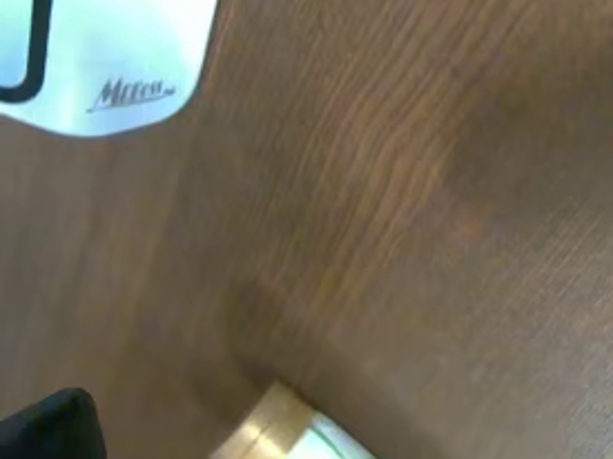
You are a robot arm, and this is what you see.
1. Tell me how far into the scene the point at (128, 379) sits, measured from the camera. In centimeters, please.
Approximately 45.2 cm.
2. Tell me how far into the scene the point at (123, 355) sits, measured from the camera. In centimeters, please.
Approximately 44.4 cm.
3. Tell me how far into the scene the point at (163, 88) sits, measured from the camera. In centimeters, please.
Approximately 31.1 cm.
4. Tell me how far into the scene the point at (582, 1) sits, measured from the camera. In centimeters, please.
Approximately 22.7 cm.
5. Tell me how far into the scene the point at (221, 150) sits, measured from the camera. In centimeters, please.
Approximately 33.9 cm.
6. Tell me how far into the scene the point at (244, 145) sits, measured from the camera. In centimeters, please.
Approximately 33.2 cm.
